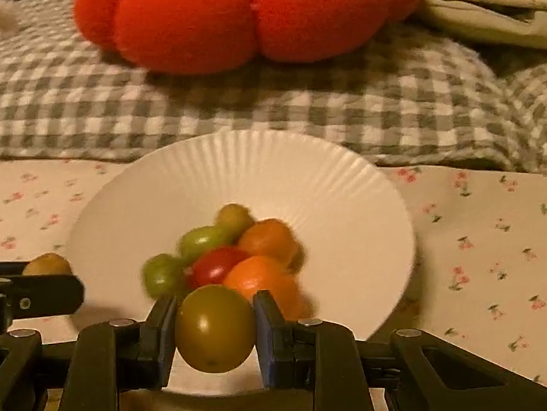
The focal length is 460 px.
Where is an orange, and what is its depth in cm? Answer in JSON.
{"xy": [269, 238], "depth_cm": 27.1}
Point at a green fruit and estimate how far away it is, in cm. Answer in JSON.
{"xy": [164, 279], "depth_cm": 25.5}
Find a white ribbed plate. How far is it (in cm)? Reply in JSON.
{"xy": [346, 213], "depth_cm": 28.9}
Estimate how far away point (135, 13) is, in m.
0.361
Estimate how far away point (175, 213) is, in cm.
32.6
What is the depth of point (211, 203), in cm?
33.3
